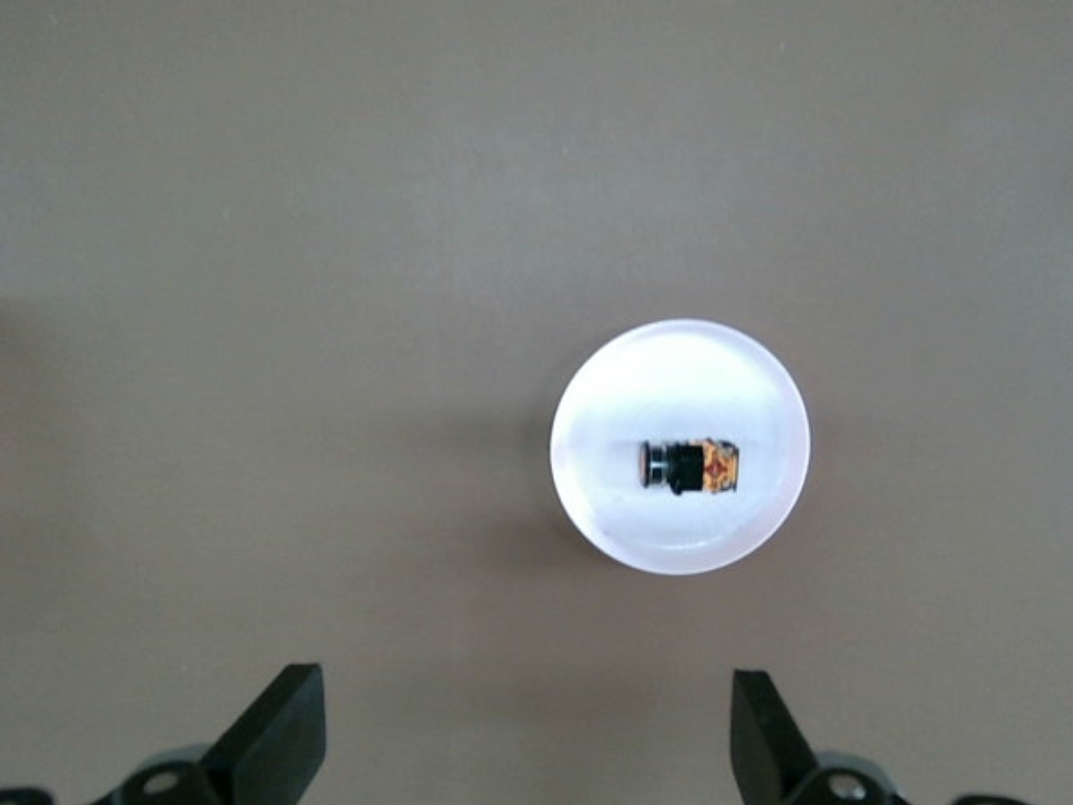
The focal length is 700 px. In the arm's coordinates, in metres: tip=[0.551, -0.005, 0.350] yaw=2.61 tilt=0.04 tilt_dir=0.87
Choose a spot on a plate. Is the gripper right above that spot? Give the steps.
Plate: pixel (685, 504)
Spot straight below the gripper: (562, 444)
Gap right in the picture ≈ 0.091 m
Gap up in the picture ≈ -0.048 m
Picture right, in the arm's axes = (cos(yaw), sin(yaw)) = (cos(2.61), sin(2.61)) = (-0.862, 0.507)
Picture up, in the arm's axes = (-sin(yaw), cos(yaw)) = (-0.507, -0.862)
Move = gap right × picture right + gap up × picture up = 0.091 × (-0.862, 0.507) + (-0.048) × (-0.507, -0.862) = (-0.054, 0.088) m
Target = tip + move = (0.551, -0.005) + (-0.054, 0.088) = (0.497, 0.083) m
Length of the move = √((-0.054)² + 0.088²) = 0.103 m
Lined up (within 0.02 m)? 0.103 ≥ 0.02, so no
